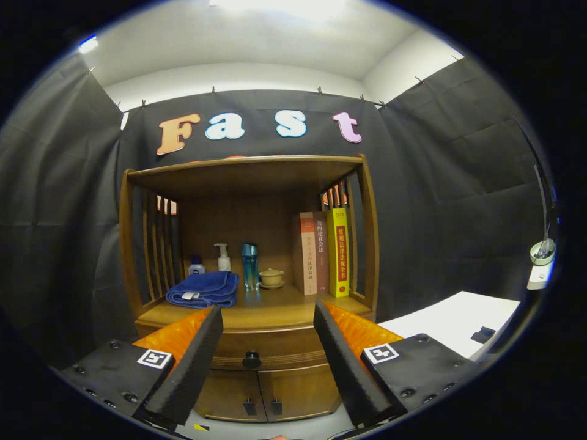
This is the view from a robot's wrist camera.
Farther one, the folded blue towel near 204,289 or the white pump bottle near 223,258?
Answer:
The white pump bottle.
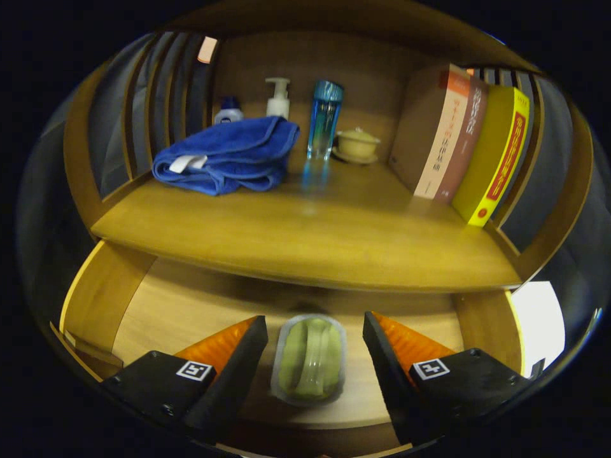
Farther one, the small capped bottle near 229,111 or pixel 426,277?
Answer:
The small capped bottle near 229,111.
